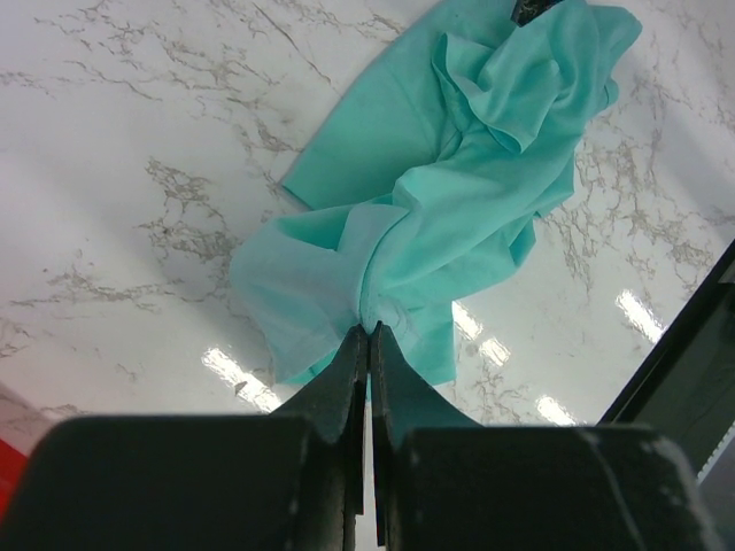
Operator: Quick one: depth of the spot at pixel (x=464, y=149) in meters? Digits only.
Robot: 0.391
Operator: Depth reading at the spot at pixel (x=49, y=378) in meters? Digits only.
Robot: 0.335
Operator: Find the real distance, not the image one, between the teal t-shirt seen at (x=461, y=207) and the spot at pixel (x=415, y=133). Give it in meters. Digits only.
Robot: 0.104
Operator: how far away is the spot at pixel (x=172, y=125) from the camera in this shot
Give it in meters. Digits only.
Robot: 0.352
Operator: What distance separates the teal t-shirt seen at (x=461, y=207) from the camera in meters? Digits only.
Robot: 0.334
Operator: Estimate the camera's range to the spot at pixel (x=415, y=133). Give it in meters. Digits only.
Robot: 0.400
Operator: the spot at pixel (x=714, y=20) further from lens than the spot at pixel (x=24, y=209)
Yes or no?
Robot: yes
